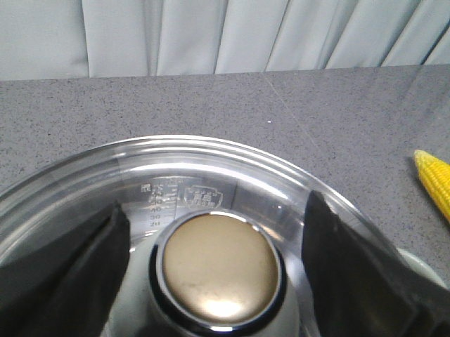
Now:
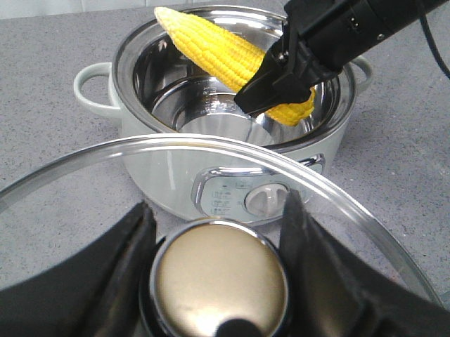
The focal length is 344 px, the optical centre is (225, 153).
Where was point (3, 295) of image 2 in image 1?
on the gripper
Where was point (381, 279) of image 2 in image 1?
on the gripper
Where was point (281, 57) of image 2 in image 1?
out of view
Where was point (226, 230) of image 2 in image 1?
moved
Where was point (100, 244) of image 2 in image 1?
on the gripper
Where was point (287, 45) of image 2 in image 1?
out of view
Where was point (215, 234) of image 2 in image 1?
moved
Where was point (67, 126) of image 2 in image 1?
out of view
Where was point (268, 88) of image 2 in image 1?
out of view
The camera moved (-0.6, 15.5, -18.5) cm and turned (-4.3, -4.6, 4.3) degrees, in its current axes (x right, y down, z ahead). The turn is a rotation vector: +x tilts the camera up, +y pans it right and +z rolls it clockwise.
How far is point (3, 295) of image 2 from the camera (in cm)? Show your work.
Match in image 1: it moves with the camera, so can't triangulate
Depth by eye: about 6.5 cm
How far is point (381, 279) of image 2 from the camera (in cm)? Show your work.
Match in image 1: it moves with the camera, so can't triangulate
Depth by eye: about 7.7 cm
